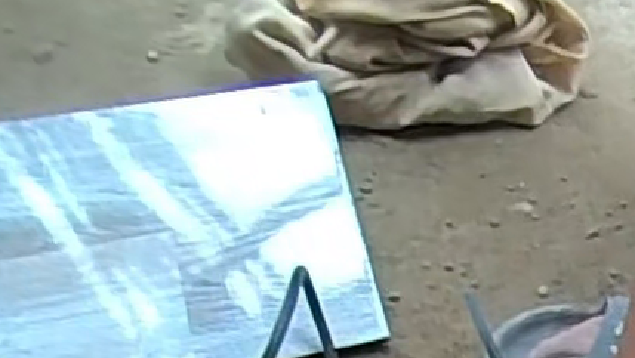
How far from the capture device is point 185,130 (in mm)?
691

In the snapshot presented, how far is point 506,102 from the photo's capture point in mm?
805

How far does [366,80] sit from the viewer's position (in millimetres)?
777

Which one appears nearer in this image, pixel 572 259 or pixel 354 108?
pixel 572 259

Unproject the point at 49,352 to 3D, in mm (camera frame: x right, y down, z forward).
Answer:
(-159, 103, 629)

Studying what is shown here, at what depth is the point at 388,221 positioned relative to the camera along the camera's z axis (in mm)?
739

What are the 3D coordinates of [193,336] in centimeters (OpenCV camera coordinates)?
(-7.6, 9.6, 64.1)

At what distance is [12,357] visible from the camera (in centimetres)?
62.8

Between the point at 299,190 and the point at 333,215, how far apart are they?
2.9 centimetres

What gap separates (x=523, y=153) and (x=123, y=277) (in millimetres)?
324

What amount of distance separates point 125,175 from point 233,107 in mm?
90

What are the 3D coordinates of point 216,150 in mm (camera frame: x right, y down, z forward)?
(-67, -19, 691)

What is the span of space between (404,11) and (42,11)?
0.373m

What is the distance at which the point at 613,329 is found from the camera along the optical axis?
58.8 cm

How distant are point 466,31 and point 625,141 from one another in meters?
0.159

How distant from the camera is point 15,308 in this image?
641mm

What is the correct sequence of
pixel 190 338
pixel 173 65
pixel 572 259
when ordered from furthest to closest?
pixel 173 65 → pixel 572 259 → pixel 190 338

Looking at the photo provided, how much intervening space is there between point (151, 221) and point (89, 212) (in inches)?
1.54

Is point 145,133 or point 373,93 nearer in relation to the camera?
point 145,133

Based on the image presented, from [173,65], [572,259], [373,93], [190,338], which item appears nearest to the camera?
[190,338]

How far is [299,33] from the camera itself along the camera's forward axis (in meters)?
0.779

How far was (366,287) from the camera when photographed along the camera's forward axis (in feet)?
2.183

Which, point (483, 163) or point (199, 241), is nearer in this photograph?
point (199, 241)
